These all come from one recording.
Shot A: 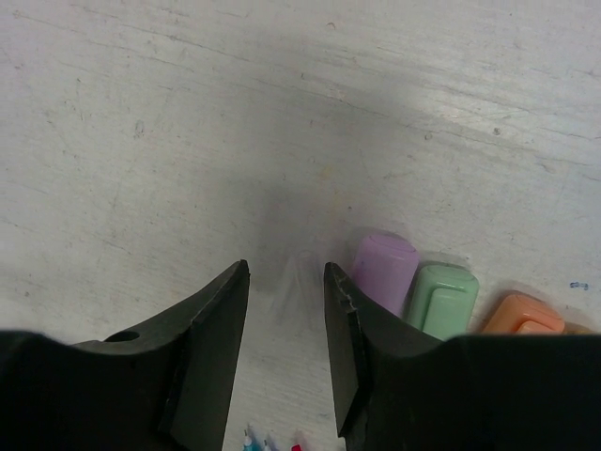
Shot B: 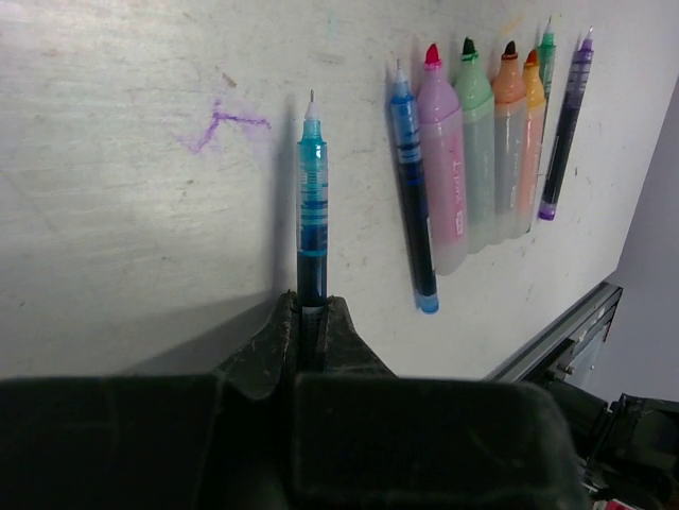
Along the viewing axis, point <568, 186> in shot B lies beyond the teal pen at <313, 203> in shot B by 20.2 centimeters.
